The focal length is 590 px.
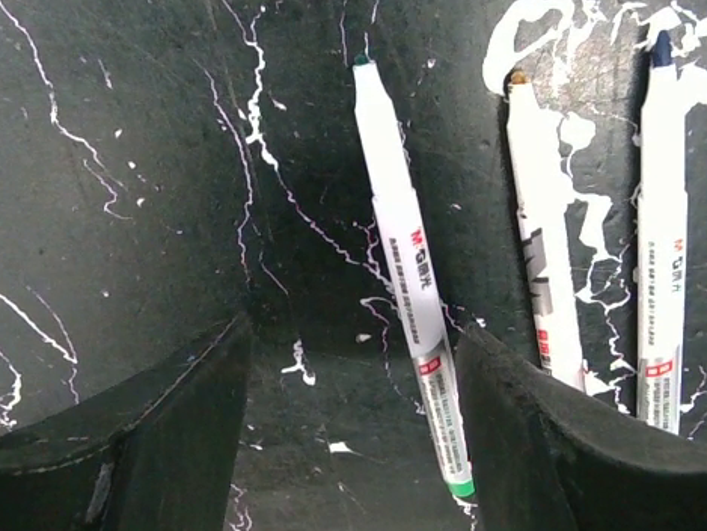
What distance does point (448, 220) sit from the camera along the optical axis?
14.0 centimetres

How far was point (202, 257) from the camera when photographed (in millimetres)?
146

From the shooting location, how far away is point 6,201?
0.139 m

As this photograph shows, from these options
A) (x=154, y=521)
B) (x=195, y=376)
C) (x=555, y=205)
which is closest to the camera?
(x=154, y=521)

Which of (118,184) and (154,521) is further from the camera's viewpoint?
(118,184)

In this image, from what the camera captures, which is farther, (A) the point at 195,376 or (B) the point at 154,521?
(A) the point at 195,376

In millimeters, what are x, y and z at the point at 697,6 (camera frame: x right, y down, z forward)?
(68, -51, 115)

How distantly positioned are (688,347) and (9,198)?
17.7 centimetres

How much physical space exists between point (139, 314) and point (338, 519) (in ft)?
0.323

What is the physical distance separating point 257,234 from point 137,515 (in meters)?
0.077

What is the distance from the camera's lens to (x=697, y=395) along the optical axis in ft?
0.552

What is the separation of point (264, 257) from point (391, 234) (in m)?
0.033

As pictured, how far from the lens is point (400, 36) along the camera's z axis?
0.119 metres

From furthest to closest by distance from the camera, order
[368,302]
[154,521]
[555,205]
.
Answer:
[368,302] → [555,205] → [154,521]

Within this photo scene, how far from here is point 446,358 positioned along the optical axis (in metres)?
0.156

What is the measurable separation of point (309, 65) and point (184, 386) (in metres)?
0.069

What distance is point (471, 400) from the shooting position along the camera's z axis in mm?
128

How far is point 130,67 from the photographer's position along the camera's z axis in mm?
123

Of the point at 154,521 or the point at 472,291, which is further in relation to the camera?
the point at 472,291

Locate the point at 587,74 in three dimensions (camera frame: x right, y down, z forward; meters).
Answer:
(0.049, -0.040, 0.122)

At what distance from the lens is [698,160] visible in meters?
0.131

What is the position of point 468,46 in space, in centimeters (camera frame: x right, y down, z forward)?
(2.3, -4.5, 11.9)

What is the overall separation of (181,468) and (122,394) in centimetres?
1.5
